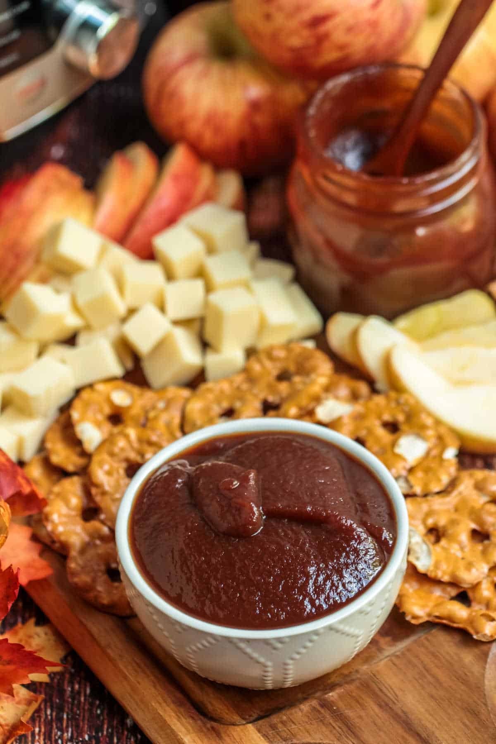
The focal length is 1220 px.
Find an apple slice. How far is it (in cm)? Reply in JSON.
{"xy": [171, 198], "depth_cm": 58.5}
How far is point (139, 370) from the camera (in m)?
0.547
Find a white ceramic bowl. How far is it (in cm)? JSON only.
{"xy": [265, 646], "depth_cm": 39.5}
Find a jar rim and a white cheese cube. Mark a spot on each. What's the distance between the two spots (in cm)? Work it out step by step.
Jar rim: pixel (392, 181), depth ~ 50.4 cm
White cheese cube: pixel (273, 312), depth ~ 53.7 cm
Gap across the image ~ 7.2 cm
Depth gap = 53.7 - 50.4 = 3.3 cm
Straight-line distance = sqrt(gap across the image**2 + depth gap**2) = sqrt(7.2**2 + 3.3**2) = 7.9 cm
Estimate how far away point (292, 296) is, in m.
0.553
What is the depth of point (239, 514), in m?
0.405
